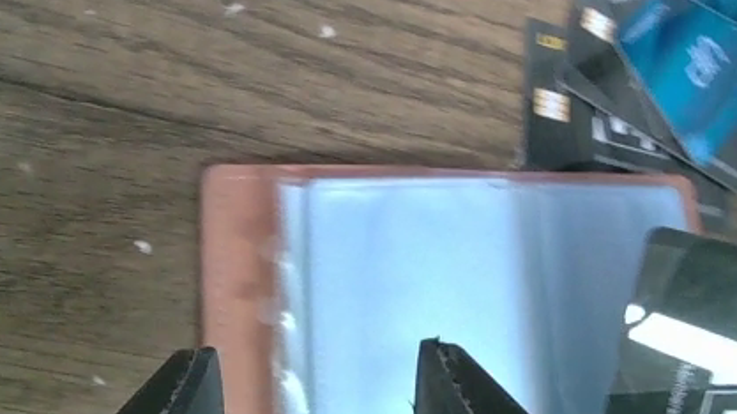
With col = int(2 * x / width), which index would the black VIP card located at (569, 137) get, column 1 or column 0?

column 1

Split the photo with one vertical cut so the black VIP card located at (569, 137) and the blue card located at (707, 68) land in different parts: is the blue card located at (707, 68) in the left or right part?

right

If the screen darkens row by row starting at the bottom, which of the blue card located at (707, 68) or the black VIP card located at (569, 137) goes dark first?

the black VIP card

A caption banner slides in from one edge of the photo. From which edge, bottom or top, must it come to cover the blue card located at (707, 68) before the black VIP card located at (569, 137)?

top

From the wrist camera's view, which side of the blue card located at (707, 68) faces away from the gripper: left or right?

right

